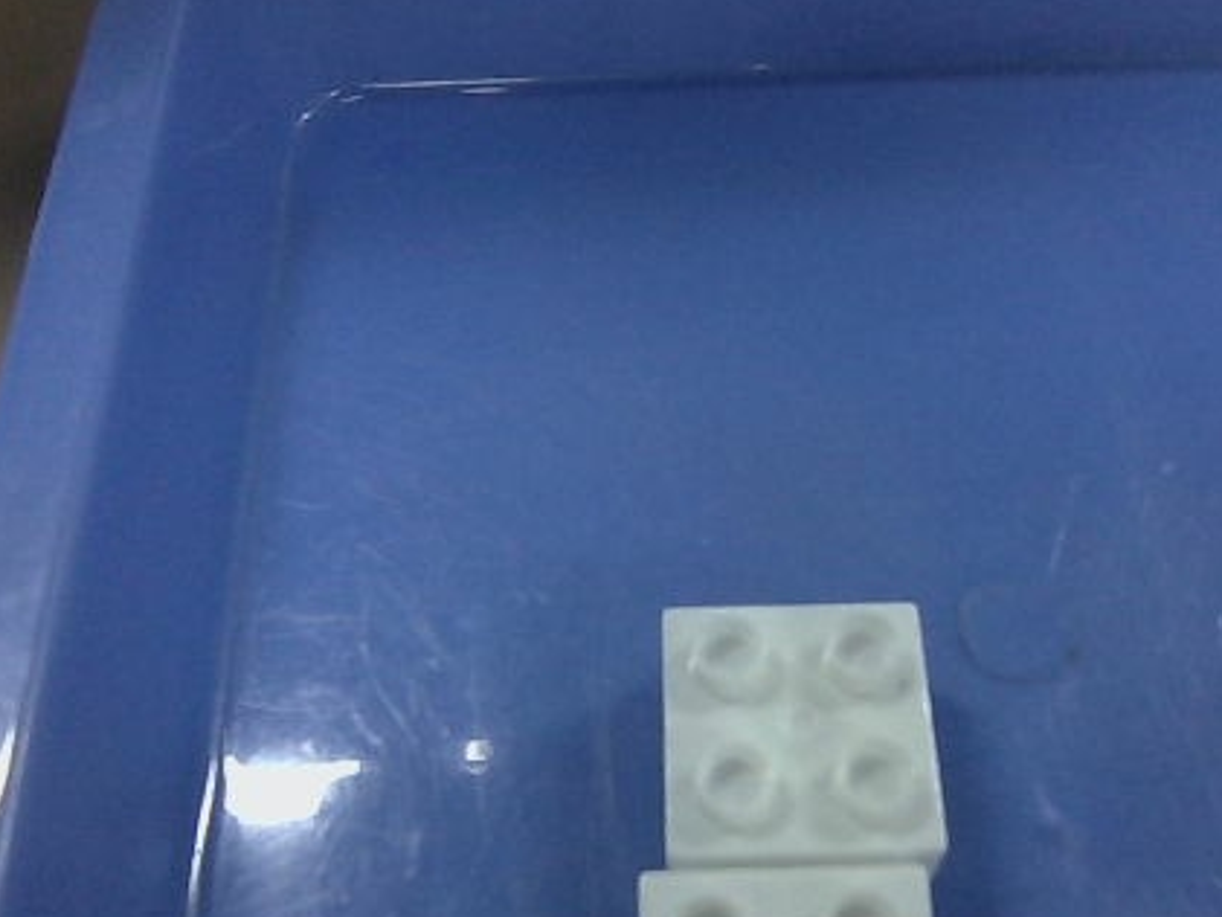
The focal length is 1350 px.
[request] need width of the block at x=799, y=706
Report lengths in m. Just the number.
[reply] 0.031
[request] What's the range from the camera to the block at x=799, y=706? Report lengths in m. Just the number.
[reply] 0.161
